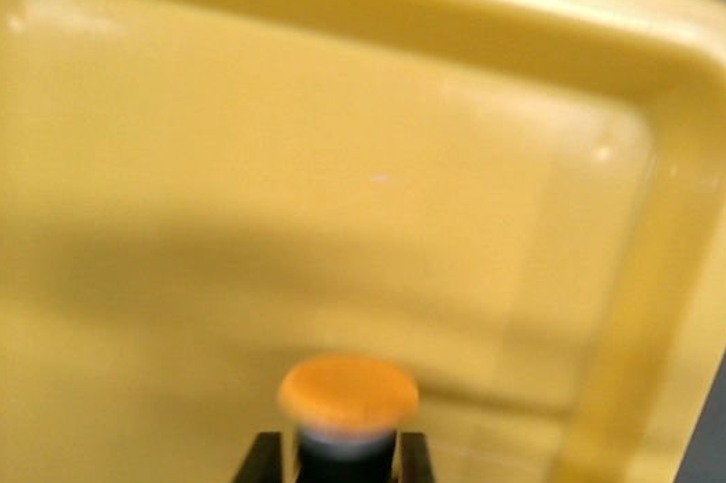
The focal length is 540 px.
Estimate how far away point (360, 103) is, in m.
0.165
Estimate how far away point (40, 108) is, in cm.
16.9
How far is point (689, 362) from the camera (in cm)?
15.0
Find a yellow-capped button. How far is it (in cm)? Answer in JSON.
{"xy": [346, 395], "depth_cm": 14.5}
